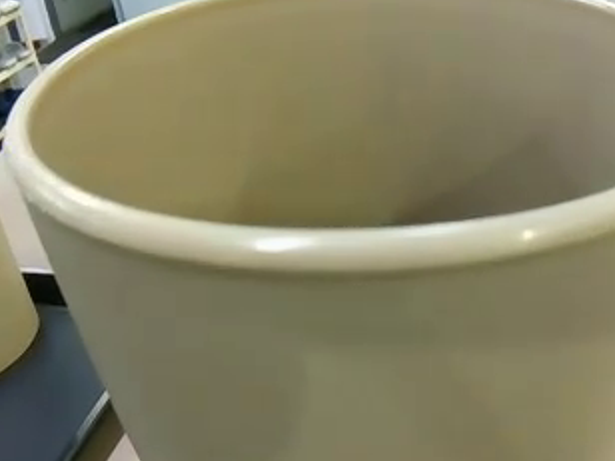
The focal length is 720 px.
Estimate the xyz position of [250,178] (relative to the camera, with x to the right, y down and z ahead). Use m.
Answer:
(-0.009, -0.009, 0.120)

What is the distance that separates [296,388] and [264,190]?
0.065 m

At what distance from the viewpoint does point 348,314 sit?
0.183ft

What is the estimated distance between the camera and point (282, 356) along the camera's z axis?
5.9 cm

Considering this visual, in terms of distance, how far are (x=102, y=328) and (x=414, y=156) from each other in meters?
0.069

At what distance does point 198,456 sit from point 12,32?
12.207ft

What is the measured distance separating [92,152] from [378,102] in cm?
4.7

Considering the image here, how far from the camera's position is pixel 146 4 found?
4.122 metres

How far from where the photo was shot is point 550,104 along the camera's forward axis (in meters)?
0.102

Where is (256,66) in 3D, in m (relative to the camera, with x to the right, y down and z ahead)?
(-0.008, -0.026, 0.113)

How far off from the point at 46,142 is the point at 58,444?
215mm

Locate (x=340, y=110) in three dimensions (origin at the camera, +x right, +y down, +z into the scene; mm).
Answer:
(5, -20, 119)

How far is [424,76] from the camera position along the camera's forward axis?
0.113m

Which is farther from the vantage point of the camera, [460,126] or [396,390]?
[460,126]

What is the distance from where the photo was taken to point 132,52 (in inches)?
3.94

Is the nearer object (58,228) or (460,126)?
(58,228)

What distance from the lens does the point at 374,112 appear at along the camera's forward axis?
0.389ft

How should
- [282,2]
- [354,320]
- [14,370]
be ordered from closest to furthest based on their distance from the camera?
[354,320]
[282,2]
[14,370]

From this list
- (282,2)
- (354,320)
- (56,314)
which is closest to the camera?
(354,320)

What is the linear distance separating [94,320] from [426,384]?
0.032m

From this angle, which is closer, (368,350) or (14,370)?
(368,350)

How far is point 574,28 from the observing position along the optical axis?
0.094 meters

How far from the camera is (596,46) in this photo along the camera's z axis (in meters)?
0.092
